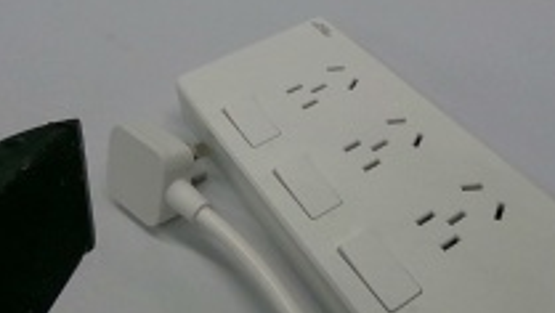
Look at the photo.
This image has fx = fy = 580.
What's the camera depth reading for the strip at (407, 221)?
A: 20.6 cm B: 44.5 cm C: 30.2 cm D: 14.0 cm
A

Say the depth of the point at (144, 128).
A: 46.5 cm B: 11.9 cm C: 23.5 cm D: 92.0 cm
C

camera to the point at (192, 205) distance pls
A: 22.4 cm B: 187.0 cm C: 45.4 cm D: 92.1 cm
A

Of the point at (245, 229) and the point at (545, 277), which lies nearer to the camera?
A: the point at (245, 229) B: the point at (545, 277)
B

